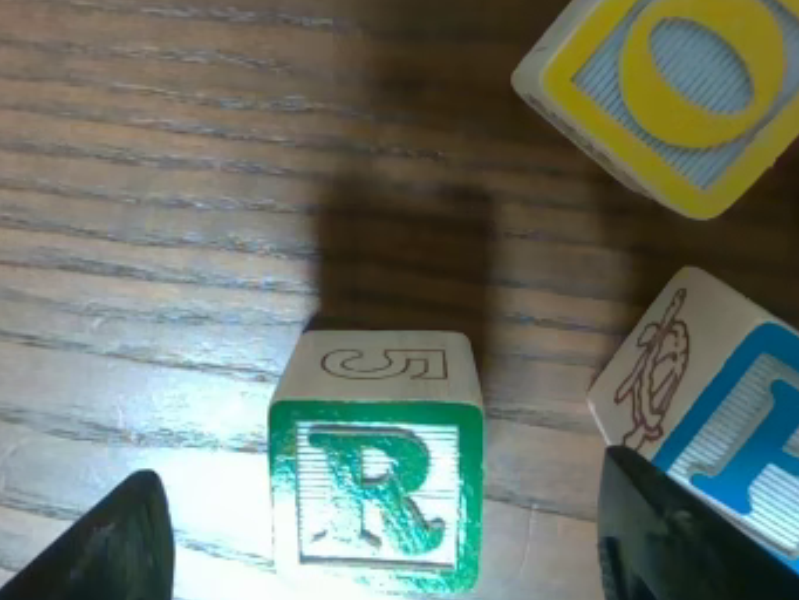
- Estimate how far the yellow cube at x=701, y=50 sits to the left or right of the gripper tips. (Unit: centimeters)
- Looks like 4.1cm right.
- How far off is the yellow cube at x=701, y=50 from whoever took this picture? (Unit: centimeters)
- Roughly 9.1cm.
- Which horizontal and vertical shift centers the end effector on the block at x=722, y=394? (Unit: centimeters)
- 4.8cm right and 1.2cm up should do it.
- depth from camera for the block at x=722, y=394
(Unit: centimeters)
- Around 10.0cm.
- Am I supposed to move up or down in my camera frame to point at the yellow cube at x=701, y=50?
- Up, in its own frame.
